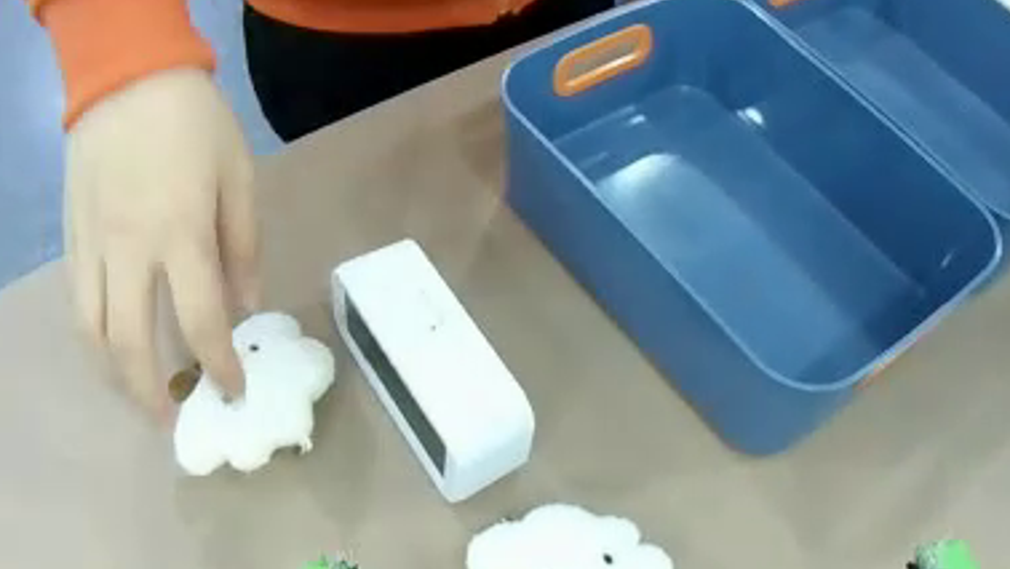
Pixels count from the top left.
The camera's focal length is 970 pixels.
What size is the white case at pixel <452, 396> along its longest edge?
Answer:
138 millimeters
